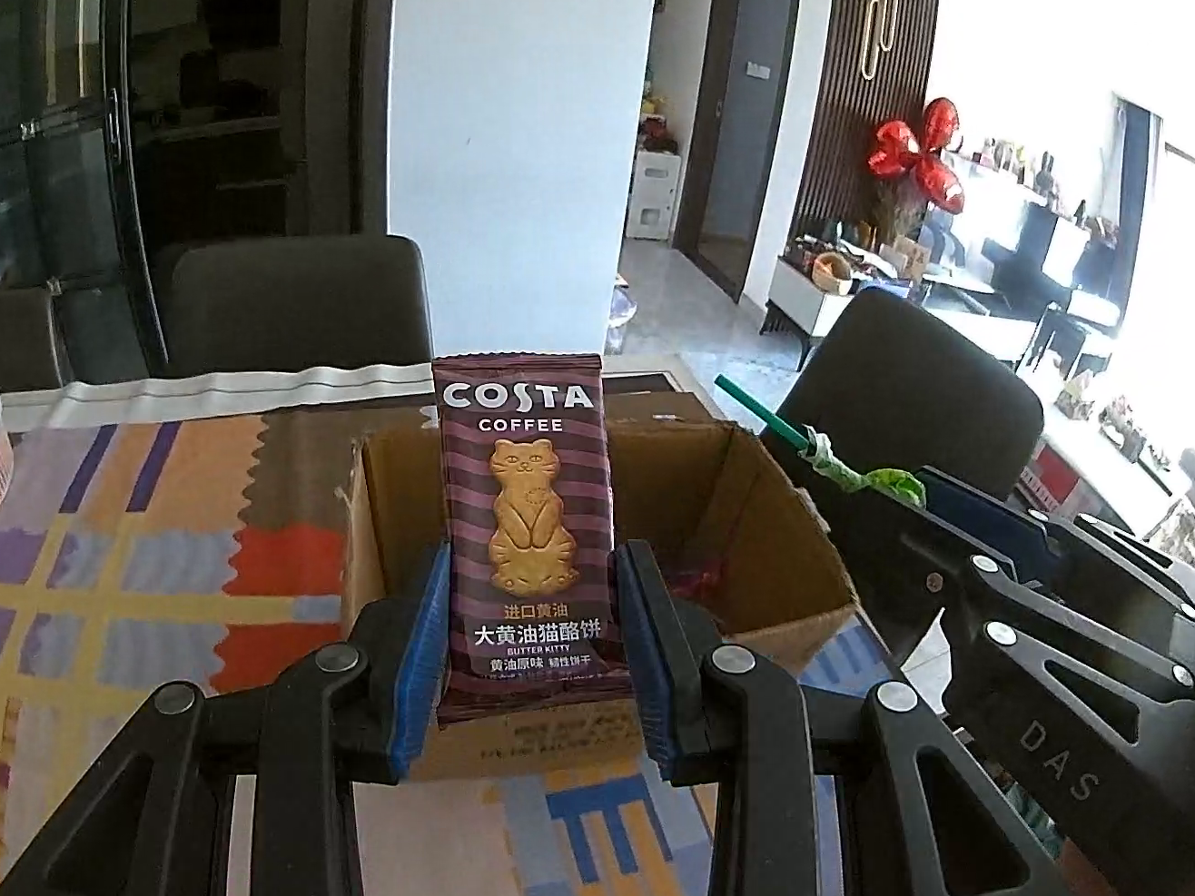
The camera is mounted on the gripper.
Estimate the width of the dark striped Costa biscuit packet: is it above 0.02 meters?
(A) Yes
(B) No
(A)

what's the camera-frame offset from the dark striped Costa biscuit packet at (522,425) to the cardboard box at (699,491) (left/right, up/down, forward/back)?
(A) 0.113 meters to the left, 0.049 meters down, 0.223 meters forward
(B) 0.113 meters to the right, 0.049 meters up, 0.223 meters forward
(C) 0.113 meters to the left, 0.049 meters up, 0.223 meters forward
(D) 0.113 meters to the right, 0.049 meters down, 0.223 meters forward
(D)

